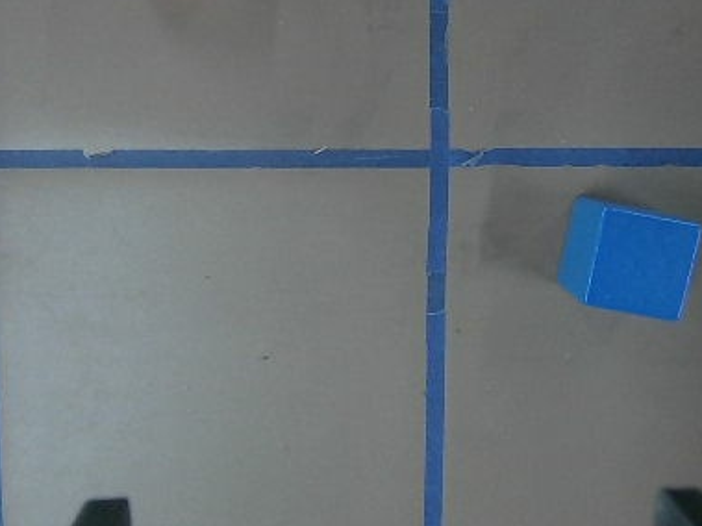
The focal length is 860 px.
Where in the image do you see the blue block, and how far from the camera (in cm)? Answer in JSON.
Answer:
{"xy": [630, 260], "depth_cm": 42.0}

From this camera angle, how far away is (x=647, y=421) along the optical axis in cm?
48.5

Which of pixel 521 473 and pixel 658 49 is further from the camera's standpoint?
pixel 521 473

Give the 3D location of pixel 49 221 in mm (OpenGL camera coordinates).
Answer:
(-163, 22, -460)

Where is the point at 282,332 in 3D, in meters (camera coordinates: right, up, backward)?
(-0.037, -0.038, -0.473)

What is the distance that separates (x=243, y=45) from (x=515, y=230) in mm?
175

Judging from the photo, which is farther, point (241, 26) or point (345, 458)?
point (345, 458)

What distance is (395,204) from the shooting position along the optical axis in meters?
0.462

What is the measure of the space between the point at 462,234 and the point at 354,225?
0.058 meters

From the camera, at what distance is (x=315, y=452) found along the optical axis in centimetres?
48.5

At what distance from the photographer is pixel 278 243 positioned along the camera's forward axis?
1.522 feet

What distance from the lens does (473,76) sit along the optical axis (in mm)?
450

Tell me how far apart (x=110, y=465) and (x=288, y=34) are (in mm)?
256

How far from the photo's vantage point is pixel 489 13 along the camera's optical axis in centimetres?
44.5

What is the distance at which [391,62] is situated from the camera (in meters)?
0.448

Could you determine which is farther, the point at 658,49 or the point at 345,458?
the point at 345,458

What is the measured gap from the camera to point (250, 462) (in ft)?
1.590

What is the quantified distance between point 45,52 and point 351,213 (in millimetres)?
183
